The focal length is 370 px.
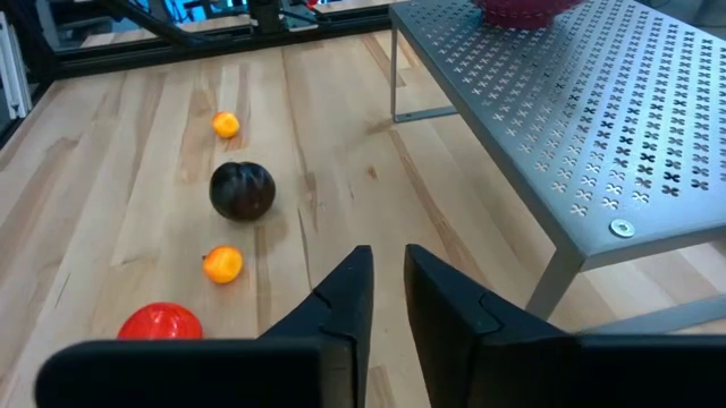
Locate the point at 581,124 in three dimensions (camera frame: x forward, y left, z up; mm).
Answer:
(219, -133, 48)

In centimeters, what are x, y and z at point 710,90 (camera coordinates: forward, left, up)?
(23.4, -22.6, 7.3)

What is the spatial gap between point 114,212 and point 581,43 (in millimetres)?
468

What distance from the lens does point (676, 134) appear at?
206 mm

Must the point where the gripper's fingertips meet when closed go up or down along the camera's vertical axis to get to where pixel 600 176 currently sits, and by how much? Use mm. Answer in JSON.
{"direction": "up", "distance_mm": 33}

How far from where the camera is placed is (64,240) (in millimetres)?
360

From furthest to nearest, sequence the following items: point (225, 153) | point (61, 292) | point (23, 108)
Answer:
point (23, 108)
point (225, 153)
point (61, 292)

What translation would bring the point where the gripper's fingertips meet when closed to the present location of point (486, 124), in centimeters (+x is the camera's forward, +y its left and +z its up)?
(11.4, -6.6, 6.7)

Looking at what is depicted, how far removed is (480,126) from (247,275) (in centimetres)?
22.5

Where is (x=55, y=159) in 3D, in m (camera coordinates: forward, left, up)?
(0.456, 0.383, 0.056)

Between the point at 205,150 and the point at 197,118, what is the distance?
0.263 feet

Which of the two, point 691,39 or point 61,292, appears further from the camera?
point 61,292

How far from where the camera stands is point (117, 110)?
0.53 metres

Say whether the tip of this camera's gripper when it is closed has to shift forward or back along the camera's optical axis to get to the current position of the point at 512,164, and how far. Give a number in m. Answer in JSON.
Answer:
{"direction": "forward", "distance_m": 0.089}

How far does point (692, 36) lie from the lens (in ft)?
0.93

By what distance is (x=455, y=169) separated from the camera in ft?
1.31

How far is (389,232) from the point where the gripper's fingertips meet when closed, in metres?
0.24

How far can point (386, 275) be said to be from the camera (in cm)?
31.2

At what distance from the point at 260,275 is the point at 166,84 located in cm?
42.9

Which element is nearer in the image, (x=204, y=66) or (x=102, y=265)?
(x=102, y=265)

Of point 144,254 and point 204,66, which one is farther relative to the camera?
point 204,66

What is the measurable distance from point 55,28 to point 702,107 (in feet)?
2.79

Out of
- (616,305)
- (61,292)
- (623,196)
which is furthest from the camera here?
(61,292)

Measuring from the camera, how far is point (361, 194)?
1.255 feet

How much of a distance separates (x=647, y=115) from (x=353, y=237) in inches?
9.24

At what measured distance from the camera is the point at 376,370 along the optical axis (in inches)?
10.21

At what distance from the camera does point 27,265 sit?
340 millimetres
